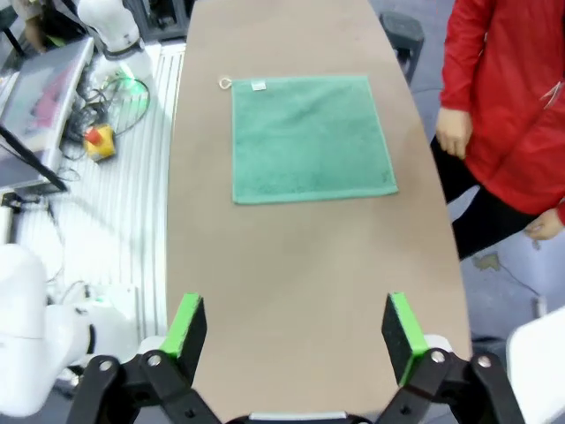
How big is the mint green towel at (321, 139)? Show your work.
Actual size ≈ 34.2 cm
Endpoints: (233, 142), (383, 137)
Size in pixels = √((383 − 233)² + (142 − 137)²) = 150 px
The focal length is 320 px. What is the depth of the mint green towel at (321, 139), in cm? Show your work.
Distance from the camera = focal length × actual size / size in pixels = 320 × 34.2 / 150 = 73.0 cm
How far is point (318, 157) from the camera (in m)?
0.674
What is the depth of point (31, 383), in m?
0.274
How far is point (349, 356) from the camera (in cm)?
54.4
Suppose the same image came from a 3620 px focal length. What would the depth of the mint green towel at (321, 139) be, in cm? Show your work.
Distance from the camera = focal length × actual size / size in pixels = 3620 × 34.2 / 150 = 825.4 cm
